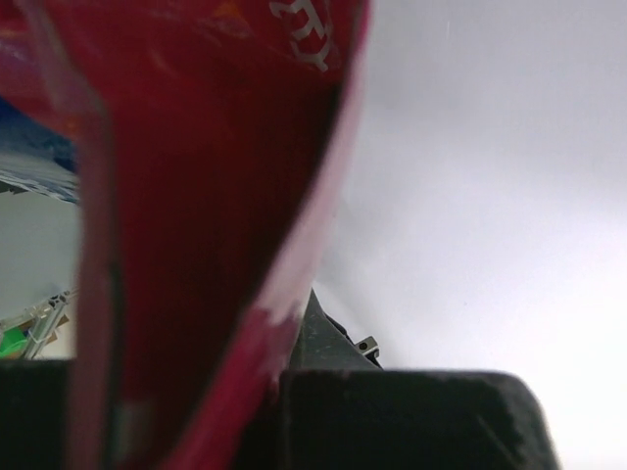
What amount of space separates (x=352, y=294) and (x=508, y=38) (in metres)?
0.466

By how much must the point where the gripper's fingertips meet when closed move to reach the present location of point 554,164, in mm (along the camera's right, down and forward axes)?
(314, -109, 387)

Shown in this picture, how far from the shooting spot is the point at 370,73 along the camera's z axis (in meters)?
0.618

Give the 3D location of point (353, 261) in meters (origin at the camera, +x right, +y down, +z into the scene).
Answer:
(0.070, 0.048, 0.748)

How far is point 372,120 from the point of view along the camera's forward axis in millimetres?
640

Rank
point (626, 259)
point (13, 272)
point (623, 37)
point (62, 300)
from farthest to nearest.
point (62, 300), point (13, 272), point (626, 259), point (623, 37)

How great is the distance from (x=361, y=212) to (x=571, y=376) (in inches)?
15.64

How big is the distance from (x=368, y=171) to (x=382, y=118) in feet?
0.280

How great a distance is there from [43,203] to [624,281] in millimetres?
734

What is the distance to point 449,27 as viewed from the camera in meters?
0.544

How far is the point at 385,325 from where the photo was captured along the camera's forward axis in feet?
2.496

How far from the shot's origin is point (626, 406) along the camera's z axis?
1.896 ft

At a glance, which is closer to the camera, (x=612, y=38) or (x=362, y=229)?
(x=612, y=38)

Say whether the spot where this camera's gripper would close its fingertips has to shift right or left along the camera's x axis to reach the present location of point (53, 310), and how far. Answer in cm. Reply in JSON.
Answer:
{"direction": "left", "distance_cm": 47.1}

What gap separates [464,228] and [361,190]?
17.3cm

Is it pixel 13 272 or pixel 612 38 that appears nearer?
pixel 612 38

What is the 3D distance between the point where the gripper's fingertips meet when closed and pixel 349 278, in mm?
623

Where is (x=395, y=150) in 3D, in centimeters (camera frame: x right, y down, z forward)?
(12.3, -12.7, 63.8)

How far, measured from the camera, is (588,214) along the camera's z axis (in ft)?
1.764

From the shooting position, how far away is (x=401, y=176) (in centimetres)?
64.7

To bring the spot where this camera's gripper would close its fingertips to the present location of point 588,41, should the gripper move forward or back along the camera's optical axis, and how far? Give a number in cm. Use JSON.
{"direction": "forward", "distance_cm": 32.8}

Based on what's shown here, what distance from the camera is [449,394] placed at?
1.29 inches

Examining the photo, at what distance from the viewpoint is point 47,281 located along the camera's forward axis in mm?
699

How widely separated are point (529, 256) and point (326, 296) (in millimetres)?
363

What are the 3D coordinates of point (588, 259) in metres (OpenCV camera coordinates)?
(0.365, 0.033, 0.556)

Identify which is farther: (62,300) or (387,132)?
(62,300)

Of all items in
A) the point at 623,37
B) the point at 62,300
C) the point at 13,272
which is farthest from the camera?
the point at 62,300
